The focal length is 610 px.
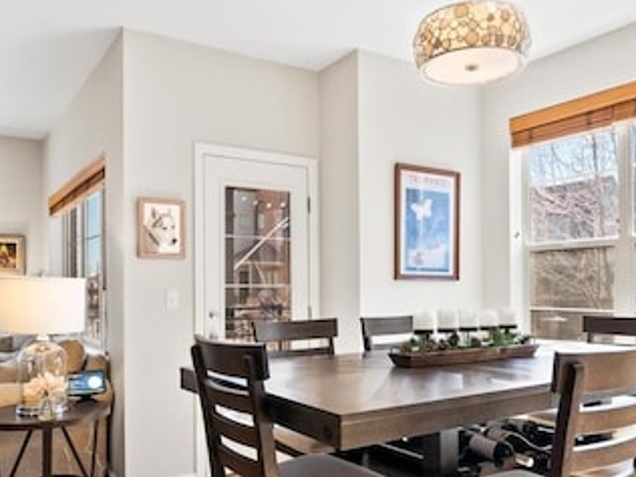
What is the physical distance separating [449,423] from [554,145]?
9.82 ft

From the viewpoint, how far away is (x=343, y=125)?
404cm

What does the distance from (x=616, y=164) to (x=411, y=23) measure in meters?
1.48

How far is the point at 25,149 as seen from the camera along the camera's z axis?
6.18m

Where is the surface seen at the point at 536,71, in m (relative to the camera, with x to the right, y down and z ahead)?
(1.43, -1.07, 4.07)

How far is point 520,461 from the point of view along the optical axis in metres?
2.07

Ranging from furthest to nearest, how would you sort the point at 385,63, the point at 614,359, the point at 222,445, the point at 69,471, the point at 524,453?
1. the point at 385,63
2. the point at 69,471
3. the point at 524,453
4. the point at 222,445
5. the point at 614,359

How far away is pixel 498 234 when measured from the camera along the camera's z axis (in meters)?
4.18

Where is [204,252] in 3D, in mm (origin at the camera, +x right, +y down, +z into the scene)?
(-694, 103, 3785)

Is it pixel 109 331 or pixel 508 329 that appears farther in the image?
pixel 109 331

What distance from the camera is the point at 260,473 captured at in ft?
5.07

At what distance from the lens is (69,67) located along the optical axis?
4279mm

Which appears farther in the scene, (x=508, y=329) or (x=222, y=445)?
(x=508, y=329)

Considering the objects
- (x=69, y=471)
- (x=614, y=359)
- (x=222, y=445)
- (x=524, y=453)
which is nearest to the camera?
(x=614, y=359)

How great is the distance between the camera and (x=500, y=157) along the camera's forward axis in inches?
167

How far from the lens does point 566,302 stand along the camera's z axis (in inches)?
151

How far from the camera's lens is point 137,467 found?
3.36m

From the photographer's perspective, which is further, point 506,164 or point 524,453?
point 506,164

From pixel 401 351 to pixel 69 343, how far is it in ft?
7.77

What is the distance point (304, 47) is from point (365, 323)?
6.28ft

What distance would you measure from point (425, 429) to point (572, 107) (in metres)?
2.96

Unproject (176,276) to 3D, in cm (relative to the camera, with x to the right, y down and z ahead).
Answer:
(-84, 24, 366)

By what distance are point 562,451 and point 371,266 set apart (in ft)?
8.39
